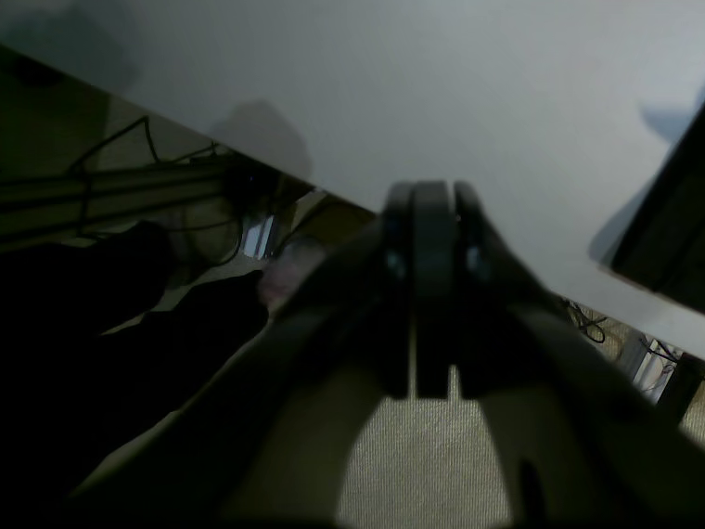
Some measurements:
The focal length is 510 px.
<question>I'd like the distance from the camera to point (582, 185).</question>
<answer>22.2 cm.</answer>
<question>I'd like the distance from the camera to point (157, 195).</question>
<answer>69.6 cm.</answer>
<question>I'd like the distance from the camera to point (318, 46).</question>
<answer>24.7 cm.</answer>
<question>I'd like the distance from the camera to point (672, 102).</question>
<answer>20.3 cm.</answer>
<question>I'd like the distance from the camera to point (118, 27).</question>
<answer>27.5 cm.</answer>
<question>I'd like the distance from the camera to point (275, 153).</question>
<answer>26.5 cm.</answer>
